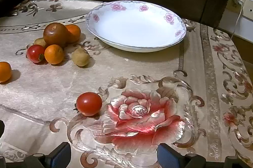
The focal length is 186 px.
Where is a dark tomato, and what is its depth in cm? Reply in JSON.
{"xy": [55, 33], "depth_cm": 25.9}
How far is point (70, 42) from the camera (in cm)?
30.3
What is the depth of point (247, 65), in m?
0.75
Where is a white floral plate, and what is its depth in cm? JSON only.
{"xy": [136, 26], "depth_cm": 34.0}
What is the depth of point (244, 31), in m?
0.67
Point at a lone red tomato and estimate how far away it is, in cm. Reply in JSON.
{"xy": [89, 103], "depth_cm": 20.5}
